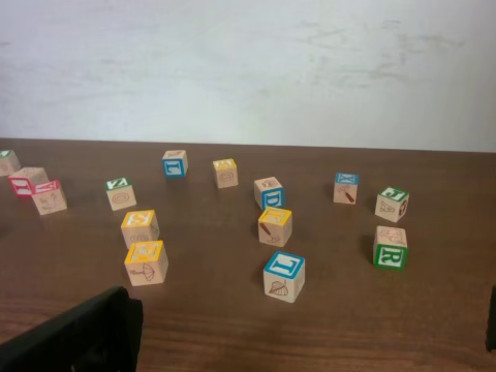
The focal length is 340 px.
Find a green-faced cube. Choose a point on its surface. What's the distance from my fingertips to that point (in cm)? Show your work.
Where the fingertips would meet: at (295, 307), depth ~ 9.5 cm
Green-faced cube: at (390, 244), depth ~ 33.9 cm
Ahead = object depth - fingertip depth = 33.9 - 9.5 = 24.4 cm
Right of the fingertips ~ 9.5 cm
Down from the fingertips ~ 2.5 cm
Total distance = sqrt(ahead**2 + right**2 + down**2) = sqrt(24.4**2 + 9.5**2 + 2.5**2) = 26.3 cm
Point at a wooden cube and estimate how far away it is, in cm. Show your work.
Location: (147, 261)
Edges: (144, 242), (148, 284)
Size in pixels = sqrt((148 - 144)**2 + (284 - 242)**2) = 42 px
Real size ~ 4.1 cm
Distance = focal length * real size / size in pixels = 340 * 4.1 / 42 = 33.2 cm
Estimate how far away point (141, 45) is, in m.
0.561
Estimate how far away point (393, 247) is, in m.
0.338
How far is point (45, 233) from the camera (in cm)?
39.8
